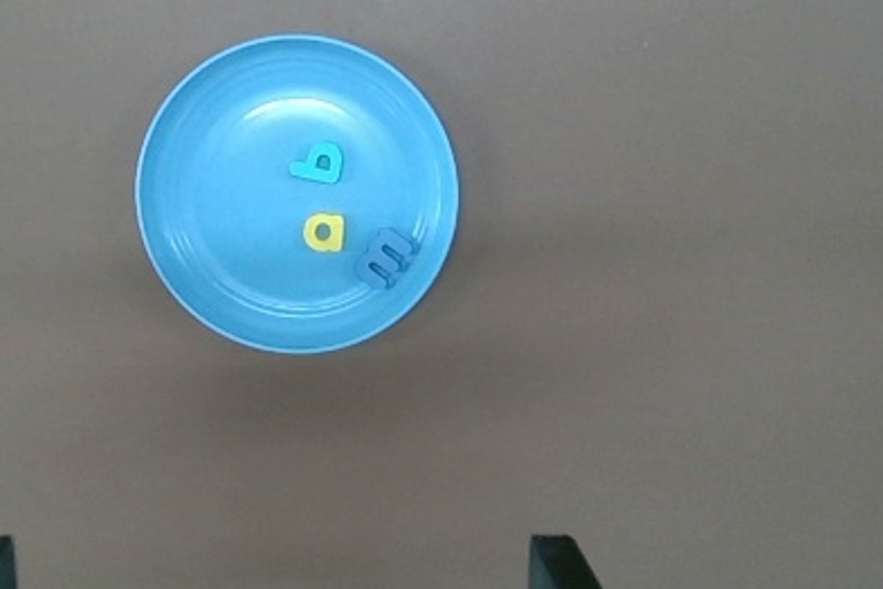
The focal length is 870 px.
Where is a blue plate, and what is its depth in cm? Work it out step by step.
Pixel: (295, 192)
Edge pixels: (135, 194), (457, 194)
Size in pixels = 457 - 135 = 322 px
True size: about 19.7 cm
Distance from the camera = focal length * true size / size in pixels = 870 * 19.7 / 322 = 53.2 cm
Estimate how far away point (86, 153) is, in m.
0.556
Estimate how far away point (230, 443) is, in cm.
58.7
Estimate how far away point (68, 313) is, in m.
0.575
